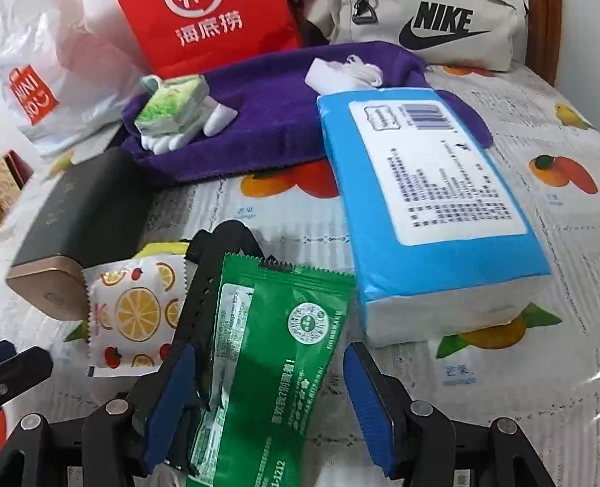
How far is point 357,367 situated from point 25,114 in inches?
22.58

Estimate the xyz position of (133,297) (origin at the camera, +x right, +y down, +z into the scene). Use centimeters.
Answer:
(-8.7, 2.7, 14.3)

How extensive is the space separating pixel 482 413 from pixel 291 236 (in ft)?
0.505

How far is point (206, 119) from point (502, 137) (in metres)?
0.295

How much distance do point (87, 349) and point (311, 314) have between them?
0.163 m

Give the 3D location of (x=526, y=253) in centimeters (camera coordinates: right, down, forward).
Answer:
(9.5, 0.2, 10.4)

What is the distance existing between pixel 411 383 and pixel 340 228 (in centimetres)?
10.5

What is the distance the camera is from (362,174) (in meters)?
0.141

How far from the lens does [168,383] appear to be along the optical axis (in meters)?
0.078

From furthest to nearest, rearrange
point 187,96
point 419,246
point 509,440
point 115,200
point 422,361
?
point 187,96 > point 115,200 > point 422,361 > point 419,246 > point 509,440

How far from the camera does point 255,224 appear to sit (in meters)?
0.212

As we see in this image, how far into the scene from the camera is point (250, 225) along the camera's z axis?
0.212 m

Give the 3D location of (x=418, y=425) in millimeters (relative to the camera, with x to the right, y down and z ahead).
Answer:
(32, 46, 66)

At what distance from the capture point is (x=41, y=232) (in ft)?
0.522

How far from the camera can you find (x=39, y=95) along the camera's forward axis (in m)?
0.294

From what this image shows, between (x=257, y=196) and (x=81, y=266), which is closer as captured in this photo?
(x=81, y=266)

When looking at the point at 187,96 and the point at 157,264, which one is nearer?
the point at 157,264

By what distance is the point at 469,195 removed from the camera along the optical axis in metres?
0.123

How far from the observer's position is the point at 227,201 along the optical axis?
232 millimetres

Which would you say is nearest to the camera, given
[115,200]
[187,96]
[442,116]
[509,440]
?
[509,440]

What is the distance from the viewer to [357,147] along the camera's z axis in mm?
154

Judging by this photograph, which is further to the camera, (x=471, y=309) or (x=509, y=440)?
(x=471, y=309)

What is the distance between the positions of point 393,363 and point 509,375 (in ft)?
0.215
